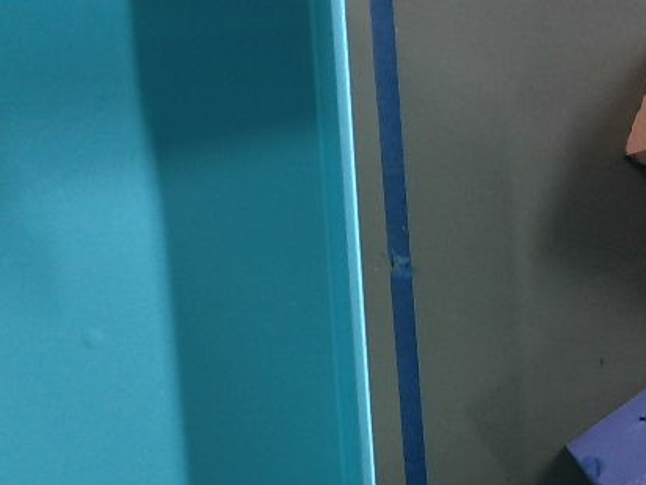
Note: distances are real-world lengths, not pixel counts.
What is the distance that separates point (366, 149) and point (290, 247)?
5.5 centimetres

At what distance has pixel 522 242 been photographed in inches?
13.04

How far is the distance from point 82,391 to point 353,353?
16.4 cm

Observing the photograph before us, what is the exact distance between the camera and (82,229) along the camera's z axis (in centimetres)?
33.2

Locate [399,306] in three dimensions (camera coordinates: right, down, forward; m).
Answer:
(0.035, 0.030, 0.334)

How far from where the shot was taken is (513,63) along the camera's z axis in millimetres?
327

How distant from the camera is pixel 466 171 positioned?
0.33 meters

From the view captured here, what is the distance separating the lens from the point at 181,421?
0.34 meters

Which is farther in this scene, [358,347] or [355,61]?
[355,61]

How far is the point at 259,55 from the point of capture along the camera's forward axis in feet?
1.07

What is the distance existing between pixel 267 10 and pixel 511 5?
4.21 inches

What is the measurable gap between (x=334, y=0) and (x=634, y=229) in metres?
0.18

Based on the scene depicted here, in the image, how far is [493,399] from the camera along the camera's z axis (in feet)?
1.10

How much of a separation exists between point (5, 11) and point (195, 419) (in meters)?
0.20

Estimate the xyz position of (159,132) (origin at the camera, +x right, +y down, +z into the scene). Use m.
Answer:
(-0.073, -0.049, 0.330)

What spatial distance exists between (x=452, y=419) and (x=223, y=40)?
20.1 cm

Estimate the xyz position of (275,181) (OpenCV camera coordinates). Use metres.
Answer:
(-0.022, -0.027, 0.330)

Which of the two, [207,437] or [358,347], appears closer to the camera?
[358,347]

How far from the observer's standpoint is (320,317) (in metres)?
0.33

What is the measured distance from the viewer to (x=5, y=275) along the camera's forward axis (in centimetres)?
33.4

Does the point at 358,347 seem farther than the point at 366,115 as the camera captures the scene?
No
